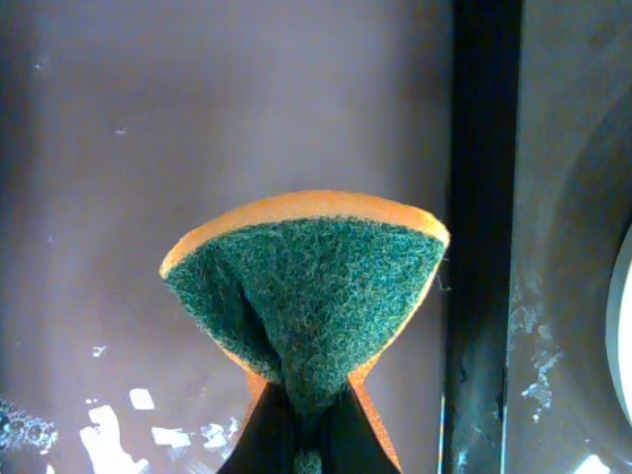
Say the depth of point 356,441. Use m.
0.062 meters
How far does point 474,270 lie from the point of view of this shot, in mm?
165 millimeters
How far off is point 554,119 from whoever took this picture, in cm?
16.6 centimeters
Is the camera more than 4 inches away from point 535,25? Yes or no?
Yes
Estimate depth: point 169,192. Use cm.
16.6 centimeters
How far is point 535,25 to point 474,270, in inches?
3.8 inches
